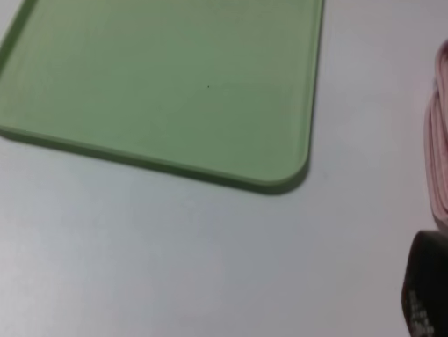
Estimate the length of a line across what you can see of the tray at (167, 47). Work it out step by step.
Actual size ~ 23.9 cm
Opposite edges: (5, 36), (316, 65)
Apparent size = sqrt((316 - 5)**2 + (65 - 36)**2) = 312 px
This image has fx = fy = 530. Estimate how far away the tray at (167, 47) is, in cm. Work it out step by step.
Distance = focal length * actual size / apparent size = 530 * 23.9 / 312 = 40.6 cm
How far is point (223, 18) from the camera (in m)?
0.438
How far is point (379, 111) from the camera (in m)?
0.395
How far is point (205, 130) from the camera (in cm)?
37.9
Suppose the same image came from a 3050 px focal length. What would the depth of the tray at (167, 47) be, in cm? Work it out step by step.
Distance = focal length * actual size / apparent size = 3050 * 23.9 / 312 = 233.6 cm
